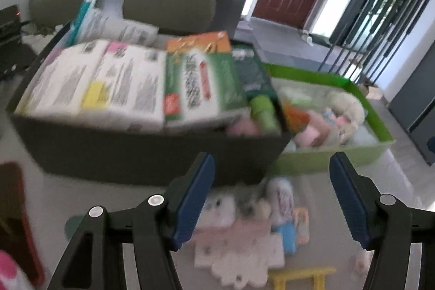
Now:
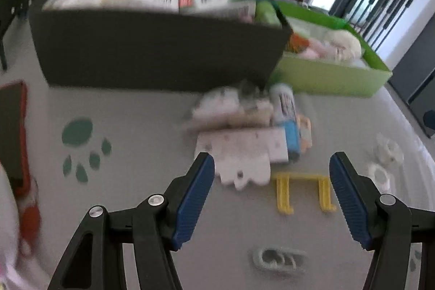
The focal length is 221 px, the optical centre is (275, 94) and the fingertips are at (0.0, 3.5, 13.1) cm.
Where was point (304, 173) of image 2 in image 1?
[300, 271]
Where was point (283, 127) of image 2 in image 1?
[280, 232]
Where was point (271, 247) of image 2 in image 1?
out of view
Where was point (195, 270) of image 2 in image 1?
out of view
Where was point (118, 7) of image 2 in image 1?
[96, 124]
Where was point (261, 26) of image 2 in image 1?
[257, 137]
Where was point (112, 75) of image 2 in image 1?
[104, 172]
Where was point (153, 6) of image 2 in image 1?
[135, 120]
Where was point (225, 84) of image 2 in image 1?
[220, 185]
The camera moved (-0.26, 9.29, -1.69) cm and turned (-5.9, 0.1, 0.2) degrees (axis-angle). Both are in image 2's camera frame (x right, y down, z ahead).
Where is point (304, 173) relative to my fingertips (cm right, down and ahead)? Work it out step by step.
In image 1: (300, 271)
Lens distortion: too large to triangulate
Depth ~ 23.7 cm
Right of the camera ~ 3.3 cm
Down from the camera ~ 9.0 cm
From the fingertips = (right, down, depth) - fingertips = (3.3, 9.0, 23.7) - (0.0, 3.5, 13.1) = (3.3, 5.5, 10.6) cm
Between the fingers? no
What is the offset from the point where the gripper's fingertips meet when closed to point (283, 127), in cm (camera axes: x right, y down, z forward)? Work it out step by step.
In image 1: (280, 232)
Lens distortion: too large to triangulate
Depth ~ 24.4 cm
Right of the camera = (x - centre x) * depth / focal length = (283 - 275) * 24.4 / 221 = 0.9 cm
Down from the camera = (y - centre y) * depth / focal length = (127 - 94) * 24.4 / 221 = 3.6 cm
From the fingertips = (right, down, depth) - fingertips = (0.9, 3.6, 24.4) - (0.0, 3.5, 13.1) = (0.9, 0.1, 11.3) cm
Between the fingers? no
